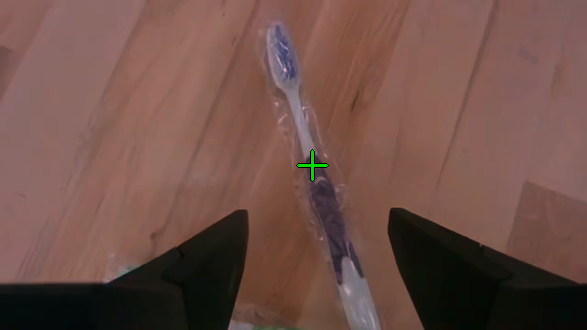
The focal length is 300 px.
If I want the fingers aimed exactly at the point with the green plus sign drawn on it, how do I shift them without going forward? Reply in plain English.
To face the point with the green plus sign drawn on it head-on, the hand should translate 0.2 cm left and 0.6 cm up.
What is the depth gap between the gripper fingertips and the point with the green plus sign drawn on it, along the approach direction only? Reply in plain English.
To be level with the point with the green plus sign drawn on it, the gripper must still advance 4.4 cm.
